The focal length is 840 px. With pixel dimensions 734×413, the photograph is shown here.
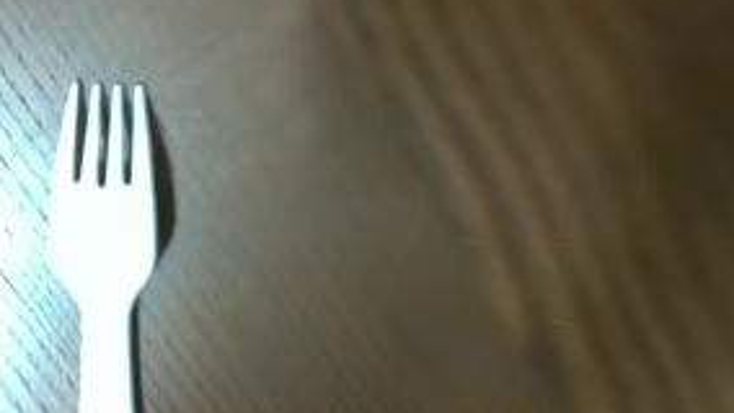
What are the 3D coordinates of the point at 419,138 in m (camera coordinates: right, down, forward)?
(0.012, -0.017, 0.212)

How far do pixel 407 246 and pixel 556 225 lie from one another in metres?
0.04

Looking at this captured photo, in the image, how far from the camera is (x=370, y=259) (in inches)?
8.65

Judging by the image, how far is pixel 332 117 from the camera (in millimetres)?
207

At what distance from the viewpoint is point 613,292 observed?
0.23 metres

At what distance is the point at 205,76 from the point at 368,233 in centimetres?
5.8

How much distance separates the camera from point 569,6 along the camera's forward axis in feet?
0.69

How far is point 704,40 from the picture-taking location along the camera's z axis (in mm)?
217

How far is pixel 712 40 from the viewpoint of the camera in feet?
0.71

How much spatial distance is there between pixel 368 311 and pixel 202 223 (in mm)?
50

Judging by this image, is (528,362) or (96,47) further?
(528,362)

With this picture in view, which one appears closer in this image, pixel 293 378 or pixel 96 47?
pixel 96 47

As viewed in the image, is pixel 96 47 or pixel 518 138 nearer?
pixel 96 47

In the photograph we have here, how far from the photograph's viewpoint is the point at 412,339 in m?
0.23

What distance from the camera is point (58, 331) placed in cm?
21.2

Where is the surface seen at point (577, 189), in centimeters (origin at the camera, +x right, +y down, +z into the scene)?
(5.2, -0.4, 22.3)

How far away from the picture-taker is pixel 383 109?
0.21 metres

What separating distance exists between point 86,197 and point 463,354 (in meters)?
0.11

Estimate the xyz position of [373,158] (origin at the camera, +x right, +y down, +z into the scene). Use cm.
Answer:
(0.1, -1.2, 21.2)

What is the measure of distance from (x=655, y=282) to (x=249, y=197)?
0.11 meters

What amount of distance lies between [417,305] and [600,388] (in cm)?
5.8
